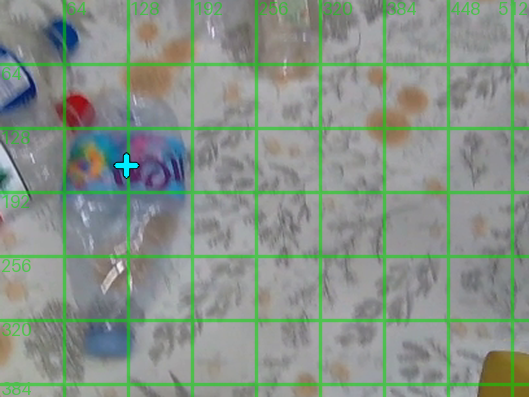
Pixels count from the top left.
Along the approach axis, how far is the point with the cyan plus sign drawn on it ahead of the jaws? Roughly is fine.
~26 cm
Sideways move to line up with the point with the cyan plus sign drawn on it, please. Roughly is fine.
Left 7 cm
